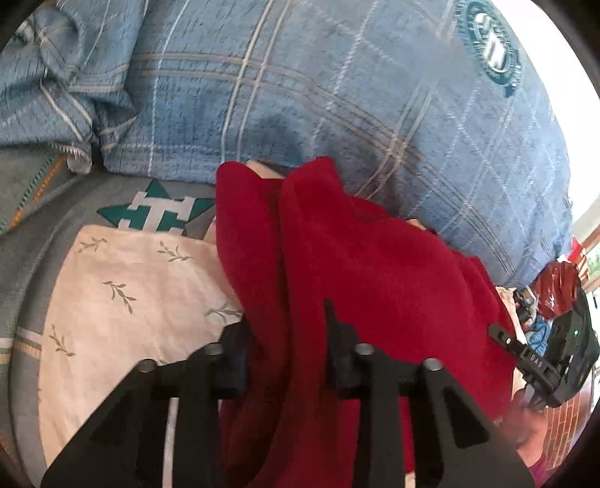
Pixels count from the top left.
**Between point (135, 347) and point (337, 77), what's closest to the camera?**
Point (135, 347) is closer.

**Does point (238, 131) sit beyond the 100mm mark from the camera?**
Yes

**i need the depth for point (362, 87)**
Approximately 155mm.

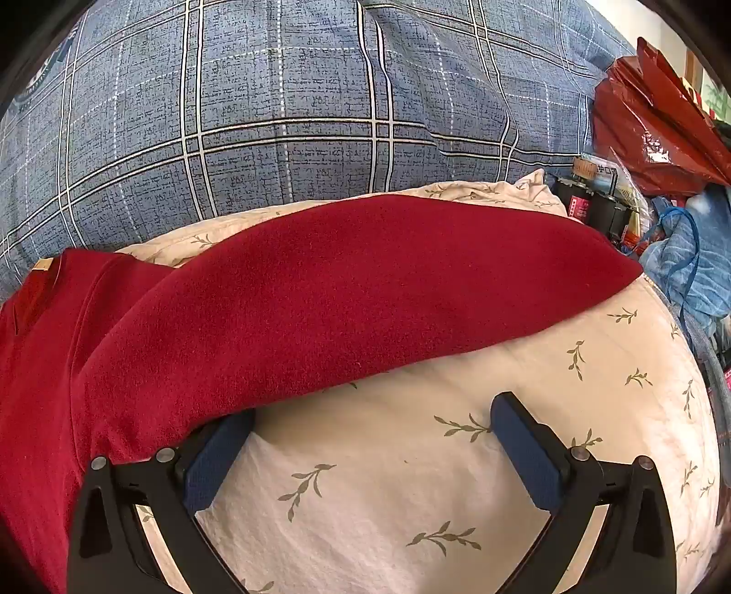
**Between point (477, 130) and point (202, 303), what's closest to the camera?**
Point (202, 303) is closer.

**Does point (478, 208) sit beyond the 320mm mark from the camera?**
No

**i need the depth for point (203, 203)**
Approximately 196mm.

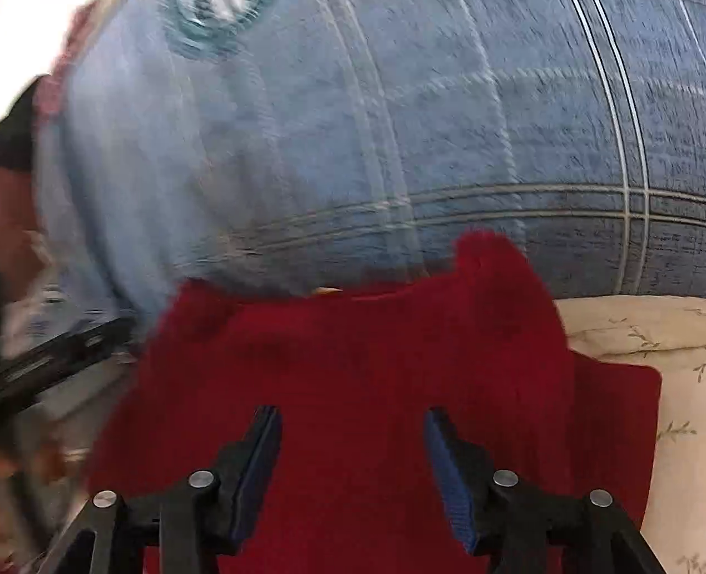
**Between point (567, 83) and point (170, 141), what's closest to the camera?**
Point (567, 83) is closer.

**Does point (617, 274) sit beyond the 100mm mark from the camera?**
Yes

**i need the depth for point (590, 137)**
Approximately 145mm.

